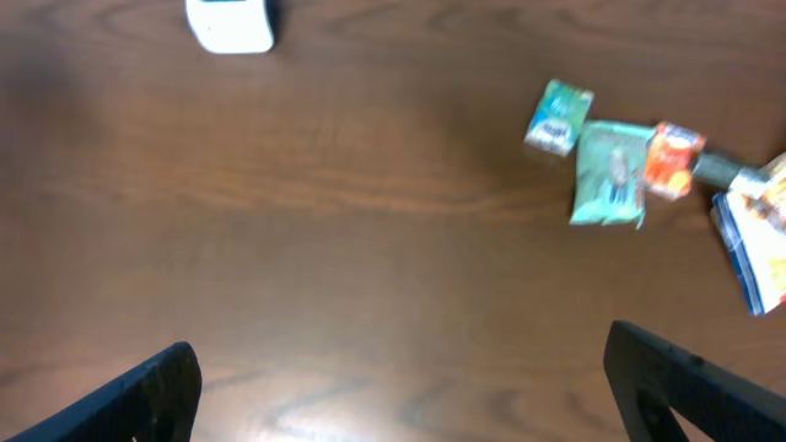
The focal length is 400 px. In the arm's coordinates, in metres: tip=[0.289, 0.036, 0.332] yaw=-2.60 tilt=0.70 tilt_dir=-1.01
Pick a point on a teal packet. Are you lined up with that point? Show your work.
Teal packet: at (610, 174)
Going straight down, the gripper lands at: (395, 338)
Gap right in the image ~ 0.234 m
Gap up in the image ~ 0.172 m
Image right, in the arm's axes = (cos(yaw), sin(yaw)) = (cos(-2.60), sin(-2.60)) = (-0.857, -0.516)
Image up, in the arm's axes = (-sin(yaw), cos(yaw)) = (0.516, -0.857)
Move = gap right * image right + gap up * image up = 0.234 * (-0.857, -0.516) + 0.172 * (0.516, -0.857) = (-0.112, -0.268) m
New position = tip + move = (0.289, 0.036) + (-0.112, -0.268) = (0.177, -0.232) m
Length of the move = sqrt((-0.112)**2 + (-0.268)**2) = 0.290 m
Lined up (within 0.02 m)? 0.290 >= 0.02, so no
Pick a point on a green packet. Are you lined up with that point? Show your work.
Green packet: at (559, 117)
Going straight down, the gripper lands at: (395, 338)
Gap right in the image ~ 0.186 m
Gap up in the image ~ 0.243 m
Image right, in the arm's axes = (cos(yaw), sin(yaw)) = (cos(-2.60), sin(-2.60)) = (-0.857, -0.516)
Image up, in the arm's axes = (-sin(yaw), cos(yaw)) = (0.516, -0.857)
Move = gap right * image right + gap up * image up = 0.186 * (-0.857, -0.516) + 0.243 * (0.516, -0.857) = (-0.034, -0.304) m
New position = tip + move = (0.289, 0.036) + (-0.034, -0.304) = (0.255, -0.268) m
Length of the move = sqrt((-0.034)**2 + (-0.304)**2) = 0.306 m
Lined up (within 0.02 m)? 0.306 >= 0.02, so no
